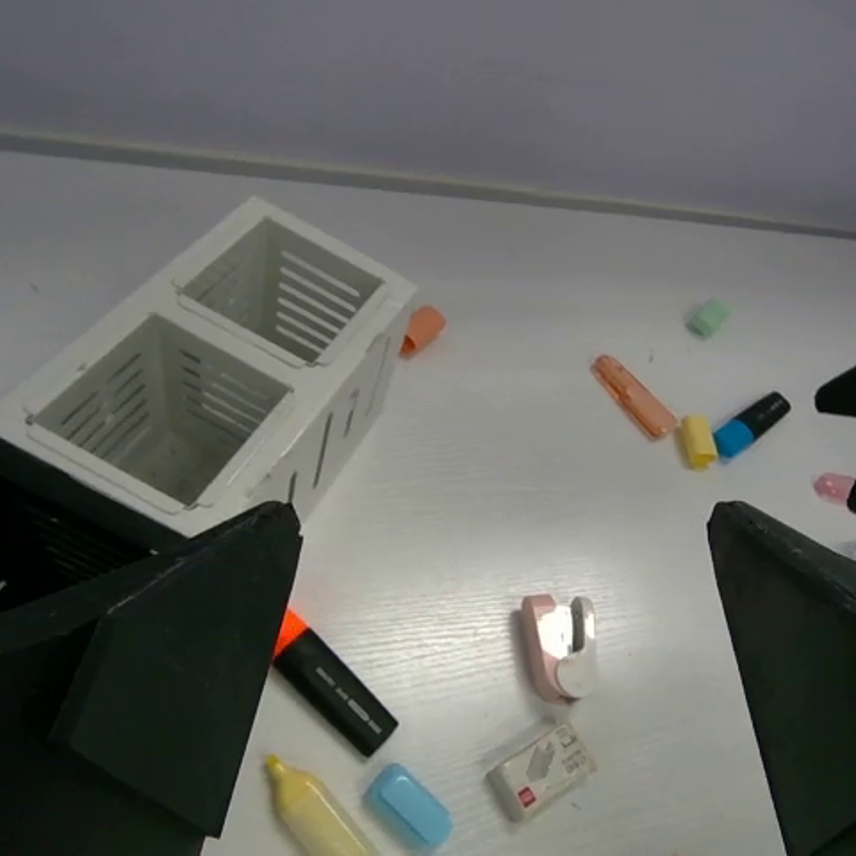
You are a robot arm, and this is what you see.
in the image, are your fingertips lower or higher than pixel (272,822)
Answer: Higher.
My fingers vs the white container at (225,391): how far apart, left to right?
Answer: 14.7 cm left.
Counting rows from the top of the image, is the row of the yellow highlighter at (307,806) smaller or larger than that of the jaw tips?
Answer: Larger.
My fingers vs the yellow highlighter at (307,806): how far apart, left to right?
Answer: 10.2 cm left.
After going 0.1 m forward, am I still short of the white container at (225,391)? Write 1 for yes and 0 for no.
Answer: 1
